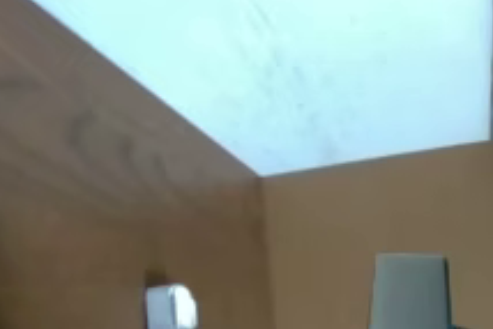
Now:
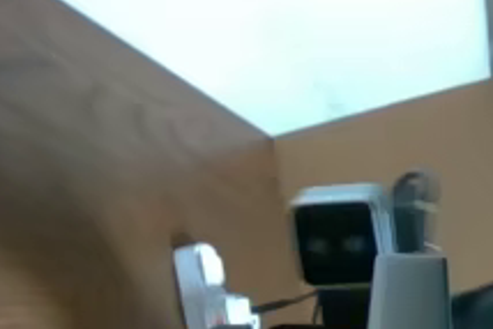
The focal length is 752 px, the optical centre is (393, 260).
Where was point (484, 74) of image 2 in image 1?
[483, 136]
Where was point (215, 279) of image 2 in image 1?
[187, 323]
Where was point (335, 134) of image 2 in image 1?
[326, 181]
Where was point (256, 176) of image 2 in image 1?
[242, 217]
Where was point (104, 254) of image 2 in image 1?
[72, 289]
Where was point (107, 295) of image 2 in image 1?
out of view
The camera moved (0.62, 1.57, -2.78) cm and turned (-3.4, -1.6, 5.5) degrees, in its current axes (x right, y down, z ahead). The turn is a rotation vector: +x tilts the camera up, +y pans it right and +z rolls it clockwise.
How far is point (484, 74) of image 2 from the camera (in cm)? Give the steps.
Same point in image 1: (483, 136)
Lens distortion: small
Without the rotation = (483, 136) rotated by (3.4, 1.6, -5.5) degrees = (491, 80)
Disparity in x = 491 - 484 = 7 px, too small to triangulate
Depth by eye ≈ 111.2 cm
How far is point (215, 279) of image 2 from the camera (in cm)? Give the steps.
Same point in image 1: (187, 323)
Lens distortion: small
Without the rotation = (187, 323) rotated by (3.4, 1.6, -5.5) degrees = (215, 296)
Disparity in y = 296 - 279 = 17 px
Pixels from centre = 296 - 260 = 36 px
Depth = (focal length × move down - pixels from centre × move ahead) / disparity = (752 × 1.57 - 36 × (-2.78)) / 17 = (1180.64 - (-100.08)) / 17 = 1280.72 / 17 = 75.3 cm
